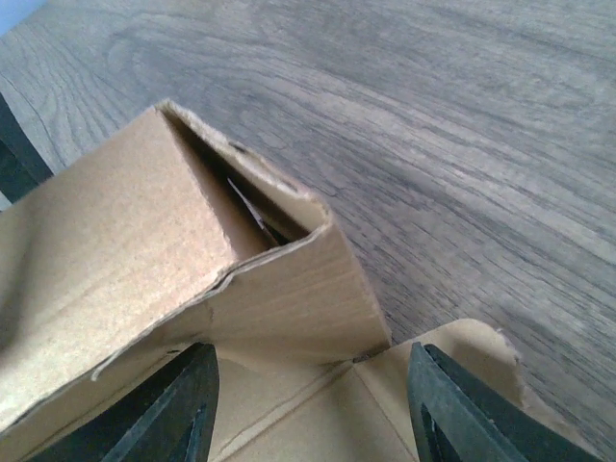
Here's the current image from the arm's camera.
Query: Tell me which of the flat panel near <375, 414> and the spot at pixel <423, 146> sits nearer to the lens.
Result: the flat panel near <375, 414>
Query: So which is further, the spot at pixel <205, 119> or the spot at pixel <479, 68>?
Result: the spot at pixel <205, 119>
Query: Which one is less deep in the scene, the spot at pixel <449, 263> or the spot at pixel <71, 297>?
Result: the spot at pixel <71, 297>
